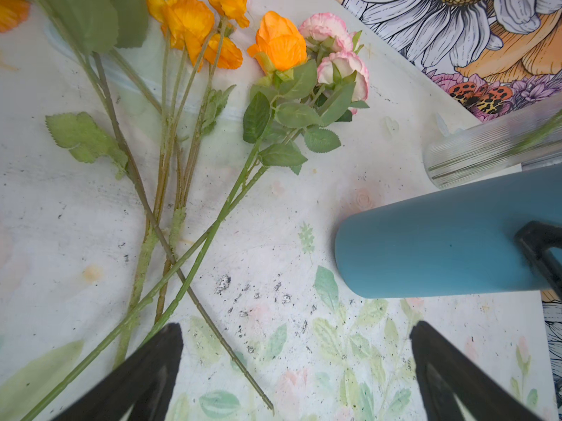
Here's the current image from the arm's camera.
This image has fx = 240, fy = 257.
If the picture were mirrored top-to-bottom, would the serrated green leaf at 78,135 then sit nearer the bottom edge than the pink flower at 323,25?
No
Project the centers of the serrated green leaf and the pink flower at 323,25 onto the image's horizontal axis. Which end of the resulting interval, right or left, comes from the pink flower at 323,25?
Right
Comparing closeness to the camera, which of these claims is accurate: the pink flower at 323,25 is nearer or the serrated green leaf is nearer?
The serrated green leaf is nearer
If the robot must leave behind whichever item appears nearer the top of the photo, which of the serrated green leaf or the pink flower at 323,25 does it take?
The serrated green leaf
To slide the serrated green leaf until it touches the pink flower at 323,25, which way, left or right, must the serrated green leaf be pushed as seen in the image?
Right
